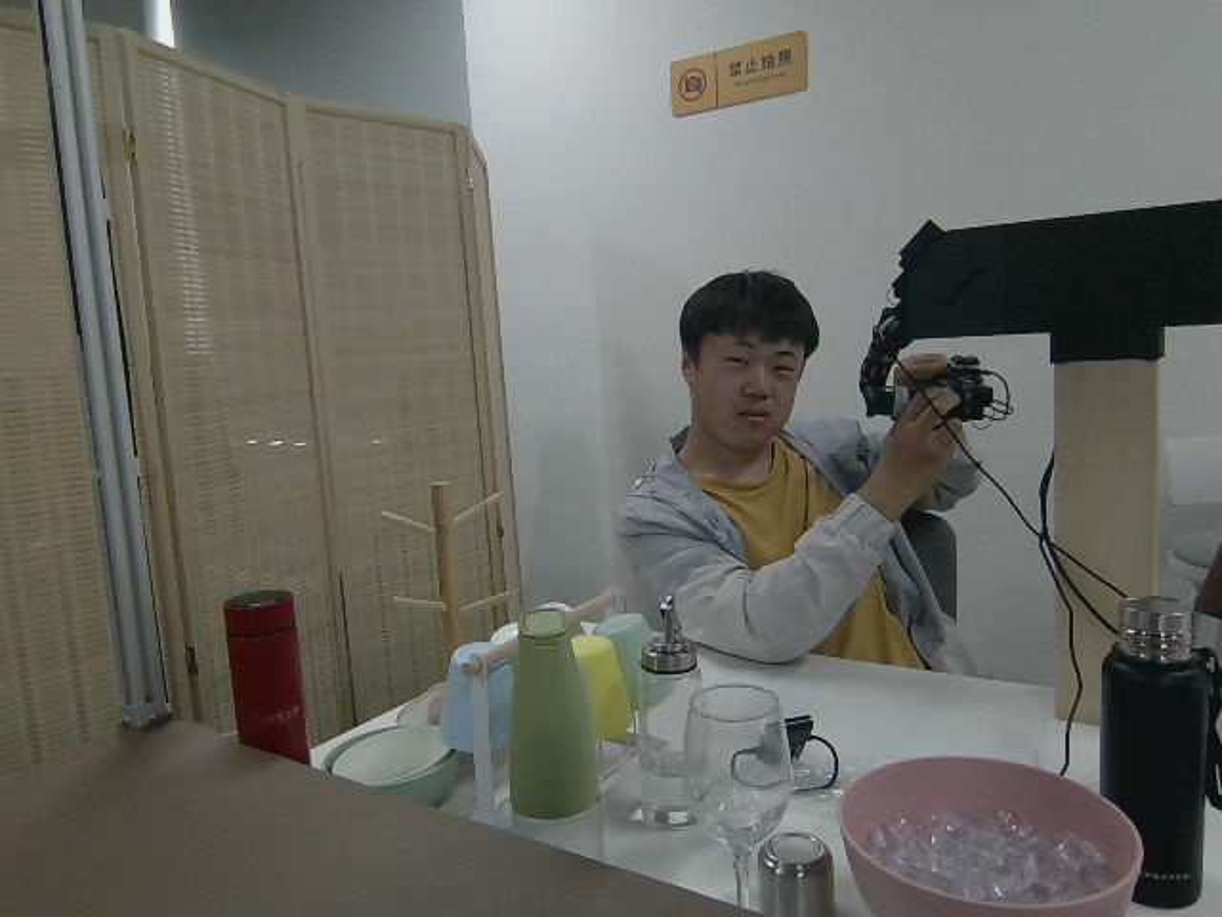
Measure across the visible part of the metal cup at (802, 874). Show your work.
Physical size ≈ 5.3 cm
Opposite edges: (760, 874), (833, 874)
Size in the image = 833 − 760 = 73 px
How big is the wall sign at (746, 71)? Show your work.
Physical size ≈ 38.3 cm
Opposite edges: (671, 88), (806, 59)
Size in the image = √((806 − 671)² + (88 − 59)²) = 138 px
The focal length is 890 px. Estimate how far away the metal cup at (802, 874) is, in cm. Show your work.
Distance from the camera = focal length × physical size ÷ size in the image = 890 × 5.3 ÷ 73 = 64.6 cm
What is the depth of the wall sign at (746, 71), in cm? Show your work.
Distance from the camera = focal length × physical size ÷ size in the image = 890 × 38.3 ÷ 138 = 247.0 cm
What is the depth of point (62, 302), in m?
1.257
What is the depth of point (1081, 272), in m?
0.908
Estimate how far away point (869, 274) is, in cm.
229.4
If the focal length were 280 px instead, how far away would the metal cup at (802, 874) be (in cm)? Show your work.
Distance from the camera = focal length × physical size ÷ size in the image = 280 × 5.3 ÷ 73 = 20.3 cm
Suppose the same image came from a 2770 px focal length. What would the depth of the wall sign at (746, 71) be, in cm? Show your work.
Distance from the camera = focal length × physical size ÷ size in the image = 2770 × 38.3 ÷ 138 = 768.8 cm
